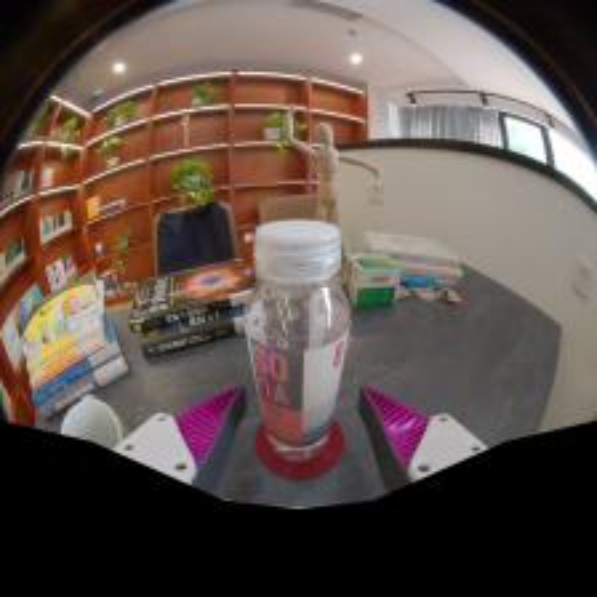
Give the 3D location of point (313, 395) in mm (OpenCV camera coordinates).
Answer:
(7, 53, 117)

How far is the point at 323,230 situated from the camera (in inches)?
3.85

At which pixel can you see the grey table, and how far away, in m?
[467,334], 0.330 m

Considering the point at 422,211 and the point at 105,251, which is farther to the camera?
the point at 105,251

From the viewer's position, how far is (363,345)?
12.79 inches

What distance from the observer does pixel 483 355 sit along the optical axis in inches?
10.95

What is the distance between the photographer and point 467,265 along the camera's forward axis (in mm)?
623

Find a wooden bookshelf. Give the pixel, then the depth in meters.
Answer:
(161, 161), 1.647 meters

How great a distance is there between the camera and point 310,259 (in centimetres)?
9.0

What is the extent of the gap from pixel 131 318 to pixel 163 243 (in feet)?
2.103

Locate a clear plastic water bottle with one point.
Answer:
[299,326]

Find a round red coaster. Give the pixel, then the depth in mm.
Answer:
(299, 470), 164 mm

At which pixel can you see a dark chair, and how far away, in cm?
[195, 241], 85.3 cm

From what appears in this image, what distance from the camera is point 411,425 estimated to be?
89 millimetres

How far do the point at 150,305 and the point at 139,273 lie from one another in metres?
2.248

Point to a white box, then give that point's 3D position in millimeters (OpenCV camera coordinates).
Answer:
[409, 265], at (241, -71, 472)

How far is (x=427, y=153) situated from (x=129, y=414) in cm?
104.2

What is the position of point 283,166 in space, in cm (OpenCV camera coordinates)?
(-17.2, -139.5, 220.7)

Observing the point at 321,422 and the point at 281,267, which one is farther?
the point at 321,422

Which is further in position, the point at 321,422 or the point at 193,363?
the point at 193,363

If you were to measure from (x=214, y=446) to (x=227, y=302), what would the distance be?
296 mm

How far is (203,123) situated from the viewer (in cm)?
164.6

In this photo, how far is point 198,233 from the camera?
0.850 m
